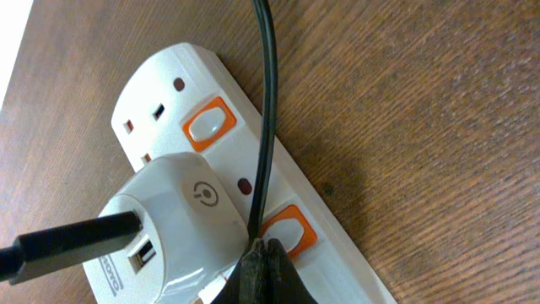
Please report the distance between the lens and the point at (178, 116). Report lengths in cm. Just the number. 12.2
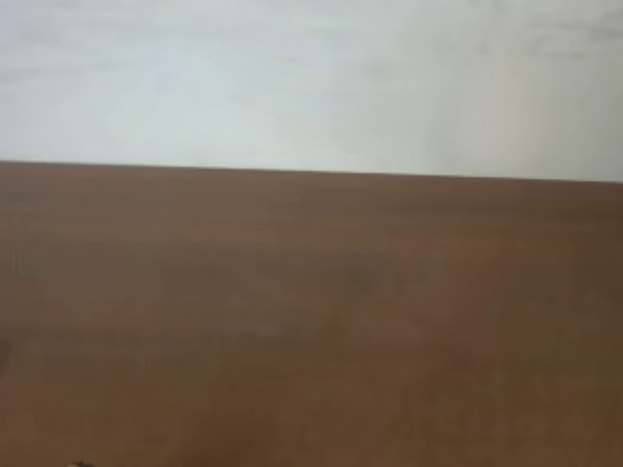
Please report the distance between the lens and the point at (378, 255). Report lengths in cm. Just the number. 49.8
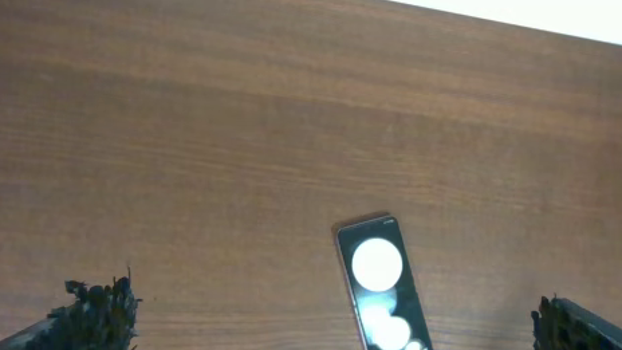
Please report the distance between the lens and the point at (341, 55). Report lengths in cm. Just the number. 52.0
